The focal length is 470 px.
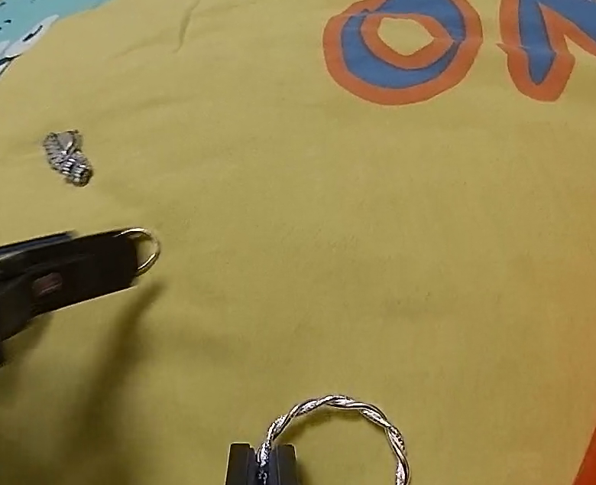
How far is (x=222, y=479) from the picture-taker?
0.113 metres

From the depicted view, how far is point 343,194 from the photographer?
0.164 meters

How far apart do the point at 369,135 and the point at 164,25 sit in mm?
198

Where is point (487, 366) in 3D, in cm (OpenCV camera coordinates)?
(5.2, 3.1, 11.8)

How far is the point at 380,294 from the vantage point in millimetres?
137

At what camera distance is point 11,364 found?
15.3 cm

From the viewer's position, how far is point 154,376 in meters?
0.136

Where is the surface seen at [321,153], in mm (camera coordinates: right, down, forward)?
(9, -34, 179)

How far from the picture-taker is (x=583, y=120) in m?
0.166

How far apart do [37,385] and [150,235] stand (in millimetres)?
70

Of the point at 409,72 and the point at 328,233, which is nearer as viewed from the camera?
the point at 328,233

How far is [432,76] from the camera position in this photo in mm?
196

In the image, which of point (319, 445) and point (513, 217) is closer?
point (319, 445)

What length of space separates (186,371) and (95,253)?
45 millimetres

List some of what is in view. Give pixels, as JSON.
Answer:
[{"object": "twisted silver bangle", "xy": [391, 466]}]

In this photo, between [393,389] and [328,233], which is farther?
[328,233]

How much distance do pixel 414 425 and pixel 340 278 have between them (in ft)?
0.165

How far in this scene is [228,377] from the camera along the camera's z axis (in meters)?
0.131
